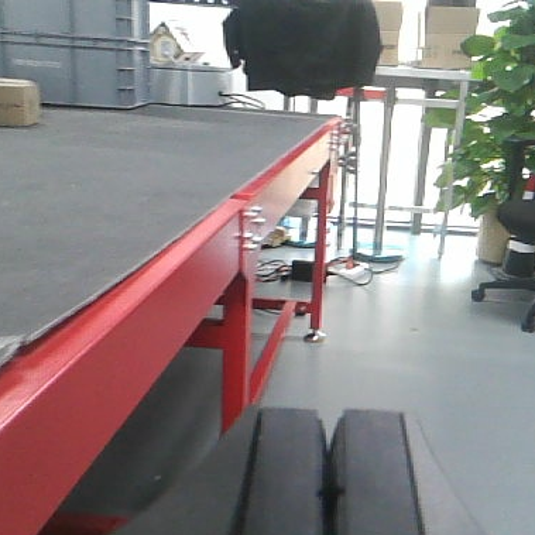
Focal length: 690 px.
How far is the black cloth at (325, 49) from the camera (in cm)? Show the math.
Actual span ≈ 60.1 cm
Edge pixels: (226, 49), (380, 49)
Span in pixels = 380 − 226 = 154 px
Depth = focal length × actual span ÷ span in pixels = 690 × 60.1 ÷ 154 = 269.3 cm
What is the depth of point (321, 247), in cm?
257.5
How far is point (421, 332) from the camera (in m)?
2.851
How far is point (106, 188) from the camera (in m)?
0.984
